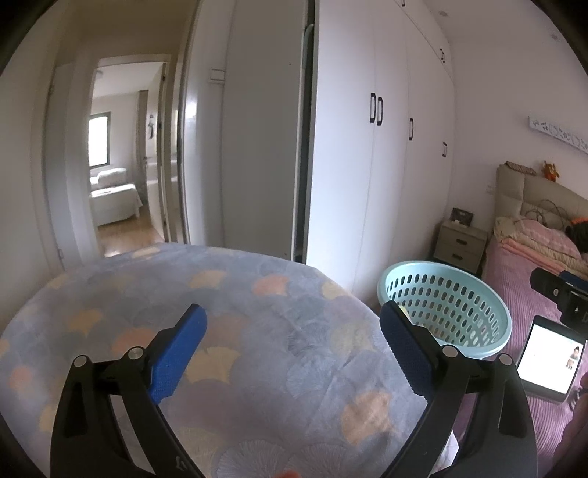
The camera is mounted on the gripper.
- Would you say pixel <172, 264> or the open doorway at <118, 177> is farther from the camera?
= open doorway at <118, 177>
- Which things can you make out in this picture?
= I can see a patterned covered surface, a plastic basket with holes, tall white cabinets, a bedside cabinet, beds, a tablet-like screen and black gripper fingers.
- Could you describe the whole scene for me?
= This is a bedroom seen through a wide-angle lens, with a surface covered in shell-patterned fabric in front and tall white cabinets behind it. A bed with pink bedding is on the right, and another room with a white bed shows through an opening on the left. Black gripper fingers reach in from the bottom of the view.
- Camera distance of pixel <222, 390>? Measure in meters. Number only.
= 0.157
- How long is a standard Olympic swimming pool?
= 50 metres
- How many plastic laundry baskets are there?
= There is one plastic laundry basket.
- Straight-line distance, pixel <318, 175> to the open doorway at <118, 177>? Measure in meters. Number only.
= 4.378
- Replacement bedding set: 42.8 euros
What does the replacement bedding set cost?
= The replacement bedding set costs 42.8 euros.
